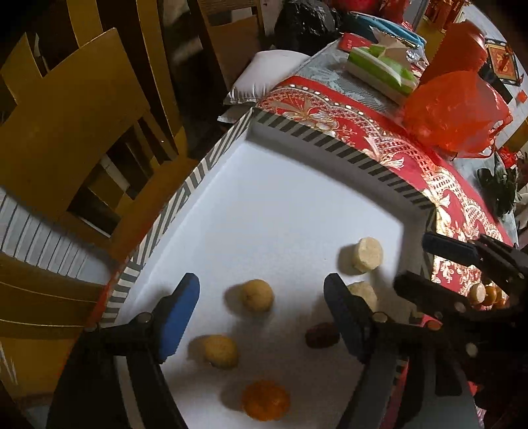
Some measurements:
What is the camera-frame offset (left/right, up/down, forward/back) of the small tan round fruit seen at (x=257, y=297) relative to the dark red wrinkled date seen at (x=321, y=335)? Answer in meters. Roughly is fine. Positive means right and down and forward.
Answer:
-0.05, -0.03, +0.01
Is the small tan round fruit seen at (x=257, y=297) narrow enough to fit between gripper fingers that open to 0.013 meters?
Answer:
Nope.
